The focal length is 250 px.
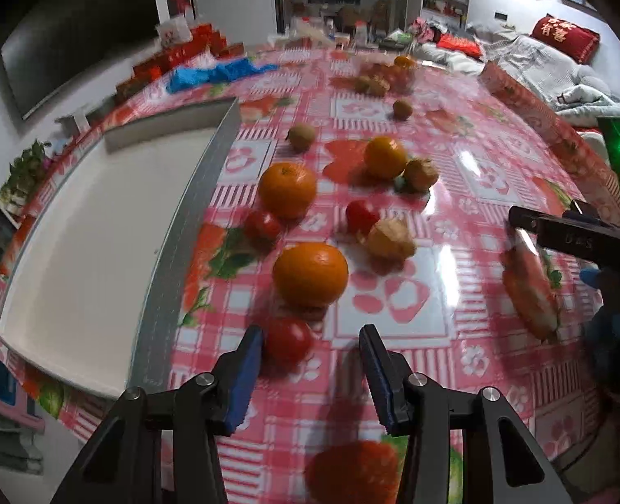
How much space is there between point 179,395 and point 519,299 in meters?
0.199

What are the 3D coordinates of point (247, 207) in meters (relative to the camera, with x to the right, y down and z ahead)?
(-0.046, -0.033, 0.182)

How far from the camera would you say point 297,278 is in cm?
11.2

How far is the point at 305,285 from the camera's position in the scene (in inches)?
4.39

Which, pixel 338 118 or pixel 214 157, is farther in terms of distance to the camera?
pixel 338 118

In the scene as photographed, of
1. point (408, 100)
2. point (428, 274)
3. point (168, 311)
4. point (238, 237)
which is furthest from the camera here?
point (408, 100)

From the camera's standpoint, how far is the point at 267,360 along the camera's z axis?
0.387 feet

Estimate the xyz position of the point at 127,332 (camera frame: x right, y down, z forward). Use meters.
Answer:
(-0.114, 0.049, 0.123)

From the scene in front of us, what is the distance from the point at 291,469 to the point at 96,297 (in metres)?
0.170

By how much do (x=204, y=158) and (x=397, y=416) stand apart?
0.611 feet

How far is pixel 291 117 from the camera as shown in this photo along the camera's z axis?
267 mm

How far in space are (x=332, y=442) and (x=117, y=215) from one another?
0.239m

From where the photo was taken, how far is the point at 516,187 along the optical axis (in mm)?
201

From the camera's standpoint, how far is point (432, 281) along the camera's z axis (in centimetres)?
14.2

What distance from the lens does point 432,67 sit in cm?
49.2

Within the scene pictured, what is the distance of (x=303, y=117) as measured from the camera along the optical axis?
266 millimetres

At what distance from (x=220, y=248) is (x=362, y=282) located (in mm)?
93

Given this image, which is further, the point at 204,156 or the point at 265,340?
the point at 204,156

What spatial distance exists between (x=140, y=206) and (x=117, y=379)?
0.476 ft

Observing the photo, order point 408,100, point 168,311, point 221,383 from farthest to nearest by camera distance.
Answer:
point 408,100 → point 168,311 → point 221,383

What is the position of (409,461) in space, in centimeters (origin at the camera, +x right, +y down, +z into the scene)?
(2.4, 5.1, 4.3)

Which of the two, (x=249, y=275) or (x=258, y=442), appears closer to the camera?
(x=258, y=442)

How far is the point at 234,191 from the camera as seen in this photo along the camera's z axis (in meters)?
0.193
